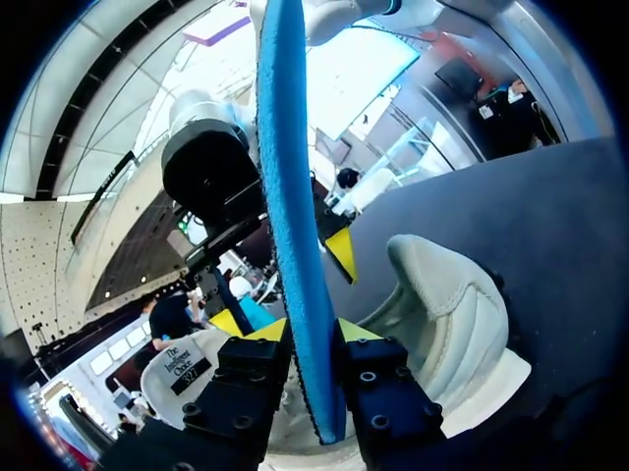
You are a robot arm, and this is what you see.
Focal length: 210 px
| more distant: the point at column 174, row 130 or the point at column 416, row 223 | The point at column 416, row 223. |
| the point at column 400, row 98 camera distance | 85 inches. |
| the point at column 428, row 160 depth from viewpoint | 68 inches. |
